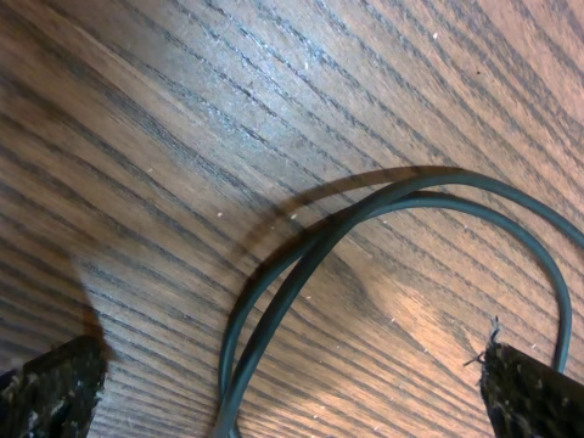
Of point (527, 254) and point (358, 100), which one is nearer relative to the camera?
point (358, 100)

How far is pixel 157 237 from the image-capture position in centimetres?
9.2

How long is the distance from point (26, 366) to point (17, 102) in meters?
0.050

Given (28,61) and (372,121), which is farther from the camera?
(372,121)

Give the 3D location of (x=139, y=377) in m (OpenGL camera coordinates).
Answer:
(-0.040, -0.041, -0.103)

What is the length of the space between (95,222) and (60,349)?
0.028 metres

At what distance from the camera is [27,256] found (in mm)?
83

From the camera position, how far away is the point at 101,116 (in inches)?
3.12

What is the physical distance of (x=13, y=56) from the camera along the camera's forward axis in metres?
0.071

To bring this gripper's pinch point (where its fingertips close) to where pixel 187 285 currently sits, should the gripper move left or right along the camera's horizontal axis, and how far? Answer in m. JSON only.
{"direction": "left", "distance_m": 0.026}

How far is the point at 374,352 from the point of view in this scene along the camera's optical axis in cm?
13.2

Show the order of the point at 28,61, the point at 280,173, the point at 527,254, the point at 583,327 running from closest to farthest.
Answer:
1. the point at 28,61
2. the point at 280,173
3. the point at 527,254
4. the point at 583,327

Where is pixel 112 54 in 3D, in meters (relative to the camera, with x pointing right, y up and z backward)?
(-0.035, 0.032, -0.076)

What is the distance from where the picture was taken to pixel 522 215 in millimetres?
136

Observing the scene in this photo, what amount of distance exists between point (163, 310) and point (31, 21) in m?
0.066

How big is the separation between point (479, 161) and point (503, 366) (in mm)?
62

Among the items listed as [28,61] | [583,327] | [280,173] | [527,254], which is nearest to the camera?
[28,61]

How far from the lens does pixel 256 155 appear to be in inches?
3.69

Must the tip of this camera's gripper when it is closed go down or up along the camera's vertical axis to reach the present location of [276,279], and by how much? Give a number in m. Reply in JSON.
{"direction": "up", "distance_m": 0.018}

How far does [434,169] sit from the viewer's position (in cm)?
11.5

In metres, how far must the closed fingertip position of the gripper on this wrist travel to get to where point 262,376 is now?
0.028

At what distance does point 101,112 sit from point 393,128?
7.0 cm

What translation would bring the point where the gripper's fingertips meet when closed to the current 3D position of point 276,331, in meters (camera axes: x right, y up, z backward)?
(-0.004, 0.001, -0.019)

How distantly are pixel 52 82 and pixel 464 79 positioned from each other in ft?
0.325

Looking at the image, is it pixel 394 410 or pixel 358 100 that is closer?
pixel 358 100

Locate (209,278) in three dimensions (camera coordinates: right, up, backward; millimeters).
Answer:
(-21, -15, -101)

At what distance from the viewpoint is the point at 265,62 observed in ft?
0.286
